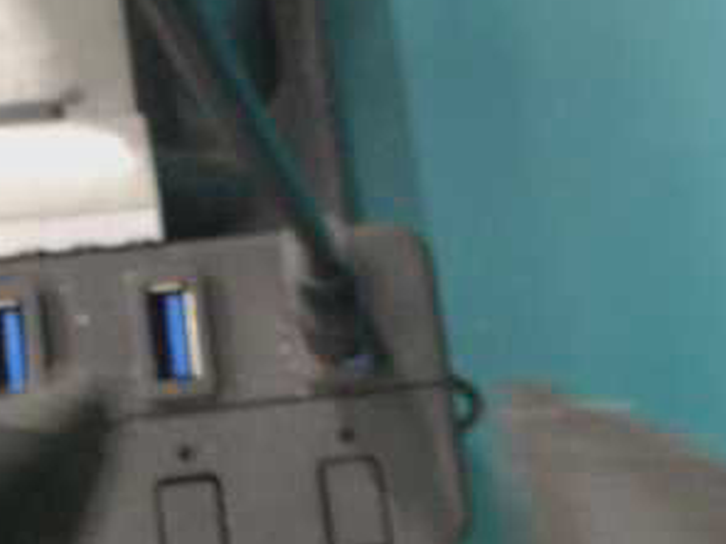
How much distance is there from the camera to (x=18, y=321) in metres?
0.202

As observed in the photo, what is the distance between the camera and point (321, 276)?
16.8cm

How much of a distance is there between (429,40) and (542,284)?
47 mm

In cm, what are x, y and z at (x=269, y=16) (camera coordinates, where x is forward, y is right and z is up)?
(26.8, -1.5, 4.2)

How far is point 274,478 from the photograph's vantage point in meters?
0.199

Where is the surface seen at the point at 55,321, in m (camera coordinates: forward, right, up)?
(0.201, -0.039, -0.006)

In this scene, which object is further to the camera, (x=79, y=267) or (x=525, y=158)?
(x=525, y=158)

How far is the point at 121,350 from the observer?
0.658 ft

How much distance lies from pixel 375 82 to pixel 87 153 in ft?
0.259

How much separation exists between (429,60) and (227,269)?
0.084 m

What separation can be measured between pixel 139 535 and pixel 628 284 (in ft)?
0.352

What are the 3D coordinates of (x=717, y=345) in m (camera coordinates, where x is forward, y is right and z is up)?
(0.267, 0.059, -0.012)

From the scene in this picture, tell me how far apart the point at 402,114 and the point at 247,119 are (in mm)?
149

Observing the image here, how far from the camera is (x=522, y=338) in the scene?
0.867 feet

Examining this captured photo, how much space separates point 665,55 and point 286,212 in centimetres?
14.9

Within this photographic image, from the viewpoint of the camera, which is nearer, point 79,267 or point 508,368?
point 79,267

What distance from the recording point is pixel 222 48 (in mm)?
116

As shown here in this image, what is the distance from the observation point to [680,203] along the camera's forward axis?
0.273m

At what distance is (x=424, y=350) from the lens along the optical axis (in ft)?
0.676

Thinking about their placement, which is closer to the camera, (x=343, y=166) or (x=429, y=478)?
(x=429, y=478)

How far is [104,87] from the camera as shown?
237 millimetres
